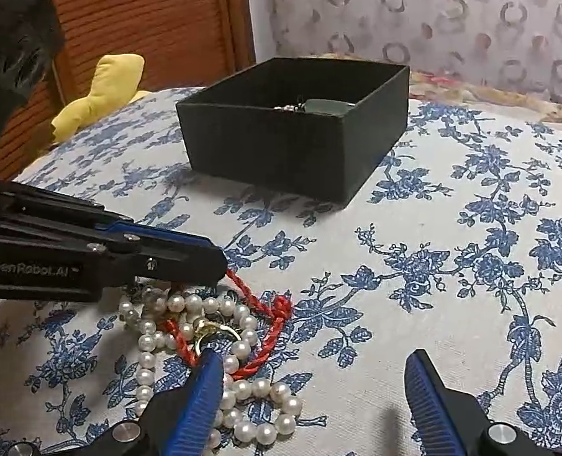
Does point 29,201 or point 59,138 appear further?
point 59,138

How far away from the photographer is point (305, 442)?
12.0 centimetres

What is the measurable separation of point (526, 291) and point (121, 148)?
0.367 metres

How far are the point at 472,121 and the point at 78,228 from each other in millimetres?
323

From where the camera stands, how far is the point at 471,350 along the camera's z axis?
137 millimetres

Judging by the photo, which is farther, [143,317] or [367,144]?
[367,144]

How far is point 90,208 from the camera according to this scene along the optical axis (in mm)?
174

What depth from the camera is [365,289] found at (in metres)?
0.173

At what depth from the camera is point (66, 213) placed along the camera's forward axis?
16.2 cm

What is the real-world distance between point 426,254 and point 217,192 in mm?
146

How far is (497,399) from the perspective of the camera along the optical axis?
11.7 cm

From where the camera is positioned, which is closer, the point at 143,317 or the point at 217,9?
the point at 143,317

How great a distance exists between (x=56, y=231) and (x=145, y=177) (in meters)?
0.187

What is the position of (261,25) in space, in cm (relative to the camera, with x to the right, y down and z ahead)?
(-14.3, -128.4, 217.7)

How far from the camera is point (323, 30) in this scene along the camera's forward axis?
2059 mm

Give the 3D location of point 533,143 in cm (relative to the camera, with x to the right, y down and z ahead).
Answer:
(21.3, -7.9, 27.1)

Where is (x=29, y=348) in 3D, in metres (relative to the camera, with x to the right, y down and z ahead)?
(-0.141, 0.062, 0.170)

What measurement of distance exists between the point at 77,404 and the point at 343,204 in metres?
0.181

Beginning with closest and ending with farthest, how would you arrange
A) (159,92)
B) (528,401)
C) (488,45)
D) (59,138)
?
(528,401), (159,92), (59,138), (488,45)

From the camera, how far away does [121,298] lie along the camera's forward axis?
188 mm

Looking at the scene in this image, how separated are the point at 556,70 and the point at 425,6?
77.3 cm

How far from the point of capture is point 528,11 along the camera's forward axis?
1410 millimetres

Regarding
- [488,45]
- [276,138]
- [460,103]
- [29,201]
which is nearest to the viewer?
[29,201]
